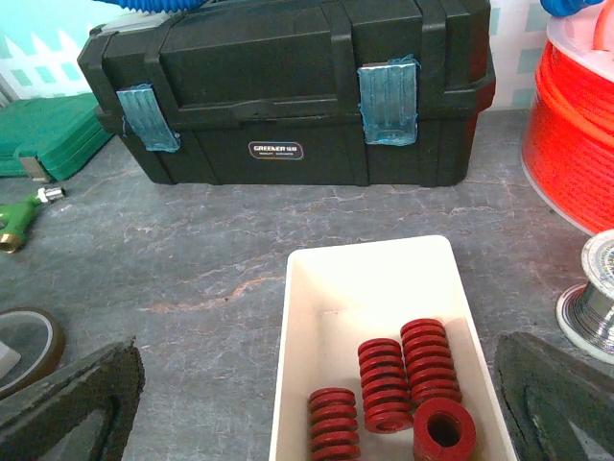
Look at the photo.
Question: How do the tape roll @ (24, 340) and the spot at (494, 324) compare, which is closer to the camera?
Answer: the spot at (494, 324)

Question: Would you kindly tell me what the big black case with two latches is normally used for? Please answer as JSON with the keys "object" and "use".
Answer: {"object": "toolbox", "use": "storing and carrying tools"}

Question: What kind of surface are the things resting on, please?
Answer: A dark grey, stone-like surface

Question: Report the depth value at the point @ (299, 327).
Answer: 24.4 cm

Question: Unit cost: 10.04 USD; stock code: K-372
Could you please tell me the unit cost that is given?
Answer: 10.04 USD

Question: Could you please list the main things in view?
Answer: Black toolbox, white bin, red springs, tape roll, wire spool, red line spool, green cloth

